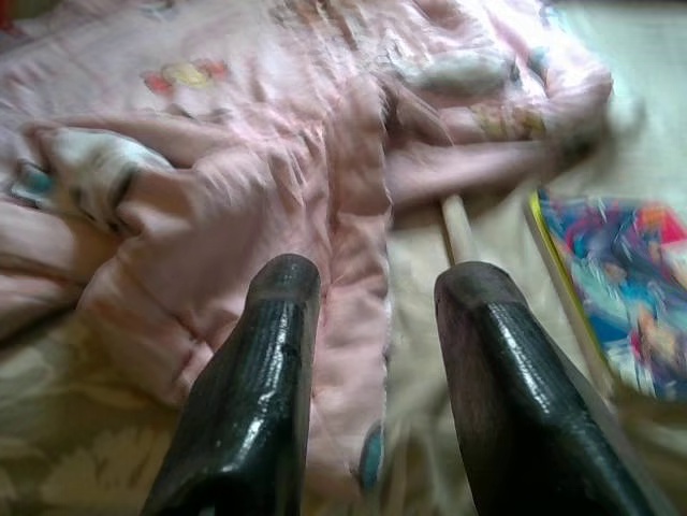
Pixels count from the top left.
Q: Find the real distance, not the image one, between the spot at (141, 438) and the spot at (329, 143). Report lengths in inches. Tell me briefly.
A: Somewhere around 10.9 inches.
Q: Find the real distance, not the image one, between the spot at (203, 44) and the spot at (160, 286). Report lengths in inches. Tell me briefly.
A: Somewhere around 20.9 inches.
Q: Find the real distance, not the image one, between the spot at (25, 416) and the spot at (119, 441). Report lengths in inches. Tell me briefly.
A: Somewhere around 2.5 inches.
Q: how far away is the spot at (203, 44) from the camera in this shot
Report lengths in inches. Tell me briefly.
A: Estimated at 25.8 inches.
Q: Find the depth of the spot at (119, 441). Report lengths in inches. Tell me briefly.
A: 11.1 inches or so.
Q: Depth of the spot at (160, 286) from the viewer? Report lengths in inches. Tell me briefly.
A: 10.4 inches, roughly.
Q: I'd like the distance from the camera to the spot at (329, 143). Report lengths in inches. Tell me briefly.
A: 15.5 inches.
